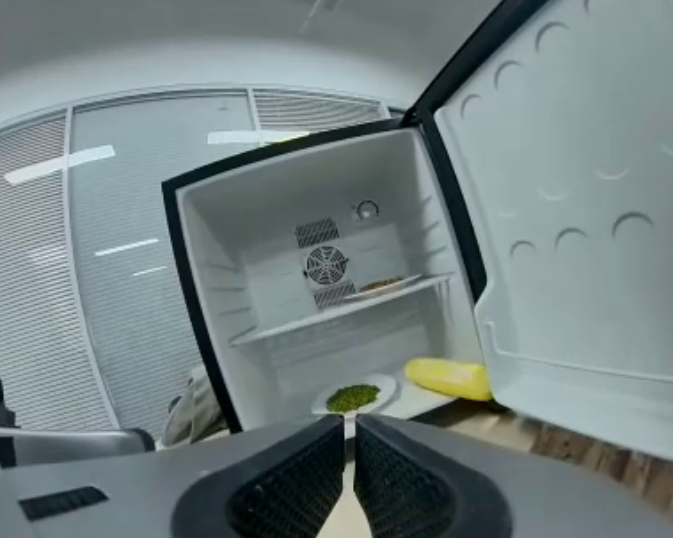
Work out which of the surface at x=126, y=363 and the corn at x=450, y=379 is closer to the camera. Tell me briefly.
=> The corn at x=450, y=379 is the nearer one.
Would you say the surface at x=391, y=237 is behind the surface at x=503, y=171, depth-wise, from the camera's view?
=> yes
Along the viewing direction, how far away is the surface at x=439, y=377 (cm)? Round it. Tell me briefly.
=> Its depth is about 36 cm.
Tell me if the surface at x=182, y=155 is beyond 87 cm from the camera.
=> yes
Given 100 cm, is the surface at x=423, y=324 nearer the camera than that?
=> yes
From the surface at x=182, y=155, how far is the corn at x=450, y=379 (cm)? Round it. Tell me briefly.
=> Just about 166 cm.
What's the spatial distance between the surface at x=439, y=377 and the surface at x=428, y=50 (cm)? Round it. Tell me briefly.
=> It's about 312 cm.
